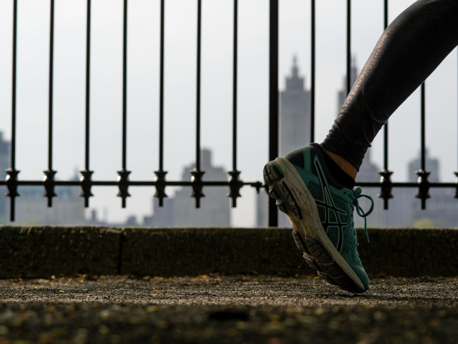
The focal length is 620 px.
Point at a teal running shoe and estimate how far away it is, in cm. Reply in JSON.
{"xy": [320, 215], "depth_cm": 100.2}
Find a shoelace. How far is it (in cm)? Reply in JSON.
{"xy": [360, 209], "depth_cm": 112.4}
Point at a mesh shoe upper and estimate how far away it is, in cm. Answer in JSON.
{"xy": [331, 204], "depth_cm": 101.7}
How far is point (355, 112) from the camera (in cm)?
100.9
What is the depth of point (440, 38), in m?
1.002
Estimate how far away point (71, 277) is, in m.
1.274
